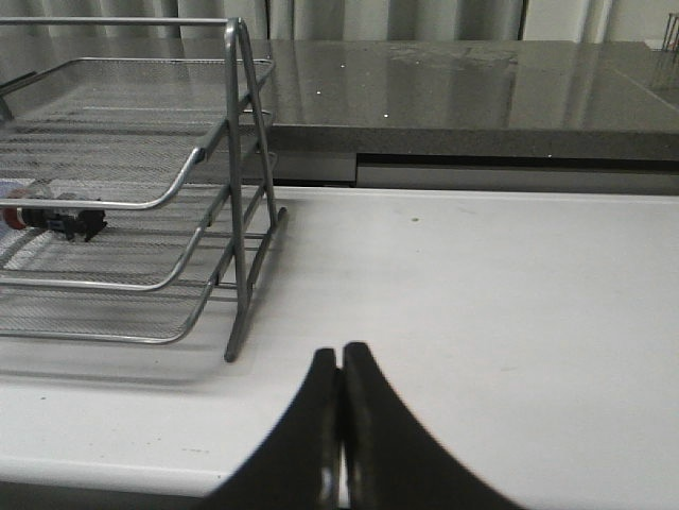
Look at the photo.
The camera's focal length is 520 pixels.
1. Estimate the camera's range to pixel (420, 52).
108.8 cm.
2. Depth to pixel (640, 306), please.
52.6 cm.
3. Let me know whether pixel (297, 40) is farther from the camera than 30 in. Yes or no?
Yes.
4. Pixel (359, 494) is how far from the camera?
6.8 cm.
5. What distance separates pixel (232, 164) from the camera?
45.9 cm.
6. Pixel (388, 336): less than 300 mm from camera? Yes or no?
No.
